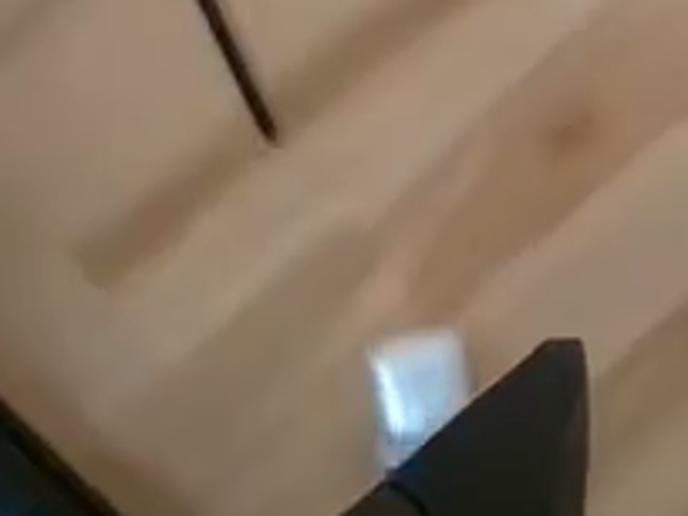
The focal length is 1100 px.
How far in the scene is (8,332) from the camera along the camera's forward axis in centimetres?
35.1

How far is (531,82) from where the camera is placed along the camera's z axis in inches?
12.41

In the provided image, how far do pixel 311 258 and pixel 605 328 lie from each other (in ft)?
0.298

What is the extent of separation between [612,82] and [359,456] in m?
0.138

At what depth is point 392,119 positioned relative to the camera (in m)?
0.323

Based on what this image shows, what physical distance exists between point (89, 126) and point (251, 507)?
124 mm

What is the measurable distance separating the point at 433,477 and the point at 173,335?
0.898ft

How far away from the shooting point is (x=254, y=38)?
0.322 meters

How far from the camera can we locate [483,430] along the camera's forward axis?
8.5 cm

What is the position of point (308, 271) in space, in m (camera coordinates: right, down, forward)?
(-0.009, 0.004, 0.336)

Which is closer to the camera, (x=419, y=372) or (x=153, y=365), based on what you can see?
(x=419, y=372)

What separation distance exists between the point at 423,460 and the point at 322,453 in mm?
272

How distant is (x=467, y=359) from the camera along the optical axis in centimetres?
33.6

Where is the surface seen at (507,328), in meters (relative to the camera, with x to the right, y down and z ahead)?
(0.050, 0.022, 0.333)

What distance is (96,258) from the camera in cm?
34.3

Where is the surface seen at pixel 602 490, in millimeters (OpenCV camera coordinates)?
(81, 74, 341)

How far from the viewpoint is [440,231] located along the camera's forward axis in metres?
0.329

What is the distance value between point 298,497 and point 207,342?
5.6 cm

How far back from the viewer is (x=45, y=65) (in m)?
0.331

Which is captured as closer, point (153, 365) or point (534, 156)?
point (534, 156)

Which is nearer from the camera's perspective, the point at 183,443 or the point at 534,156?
the point at 534,156
